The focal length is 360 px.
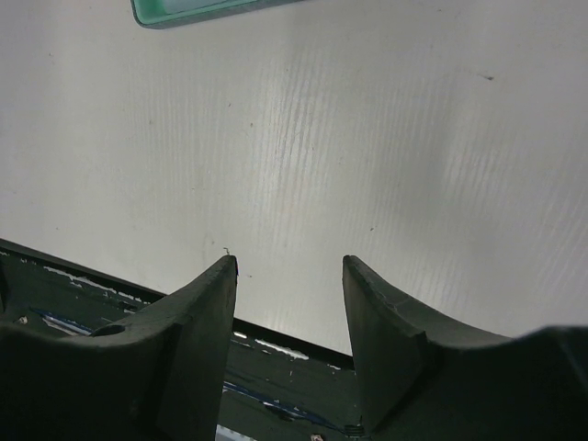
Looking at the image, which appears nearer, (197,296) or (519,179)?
(197,296)

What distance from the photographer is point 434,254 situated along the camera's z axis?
0.756 feet

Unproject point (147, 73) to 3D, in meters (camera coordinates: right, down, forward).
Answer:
(-0.107, -0.108, 0.261)

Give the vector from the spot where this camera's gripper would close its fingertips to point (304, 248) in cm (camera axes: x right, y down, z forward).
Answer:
(1.0, 0.3, 11.2)

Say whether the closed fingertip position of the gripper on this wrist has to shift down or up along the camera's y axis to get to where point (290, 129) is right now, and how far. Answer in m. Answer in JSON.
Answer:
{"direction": "up", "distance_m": 0.078}

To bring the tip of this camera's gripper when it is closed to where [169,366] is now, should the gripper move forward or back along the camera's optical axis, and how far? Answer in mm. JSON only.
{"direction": "back", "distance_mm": 83}

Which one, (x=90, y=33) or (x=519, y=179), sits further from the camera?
(x=90, y=33)

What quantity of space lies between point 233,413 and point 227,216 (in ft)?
0.640

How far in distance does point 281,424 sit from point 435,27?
0.325 metres

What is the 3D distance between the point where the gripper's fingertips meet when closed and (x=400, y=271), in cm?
11.9

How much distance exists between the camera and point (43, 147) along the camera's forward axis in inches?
12.61

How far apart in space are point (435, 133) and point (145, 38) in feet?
0.684

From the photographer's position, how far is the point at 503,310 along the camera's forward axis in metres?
0.226

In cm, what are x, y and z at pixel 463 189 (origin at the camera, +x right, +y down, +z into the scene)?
(10.1, -1.9, 21.2)

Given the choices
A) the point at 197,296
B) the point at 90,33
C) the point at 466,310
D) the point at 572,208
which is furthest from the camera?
the point at 90,33

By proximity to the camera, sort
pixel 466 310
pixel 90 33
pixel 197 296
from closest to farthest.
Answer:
pixel 197 296
pixel 466 310
pixel 90 33

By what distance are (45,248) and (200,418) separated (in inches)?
14.16

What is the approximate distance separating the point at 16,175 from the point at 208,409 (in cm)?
36.2

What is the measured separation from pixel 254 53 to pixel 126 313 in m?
0.269

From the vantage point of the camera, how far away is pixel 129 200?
0.305 metres

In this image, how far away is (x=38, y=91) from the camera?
30.2 centimetres

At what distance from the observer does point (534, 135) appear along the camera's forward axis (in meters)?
0.191

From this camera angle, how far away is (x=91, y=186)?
0.315 m

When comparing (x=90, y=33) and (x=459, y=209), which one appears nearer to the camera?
(x=459, y=209)

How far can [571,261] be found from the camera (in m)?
0.204

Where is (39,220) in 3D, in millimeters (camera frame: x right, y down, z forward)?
(-253, -2, 353)

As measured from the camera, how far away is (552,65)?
18.0 centimetres
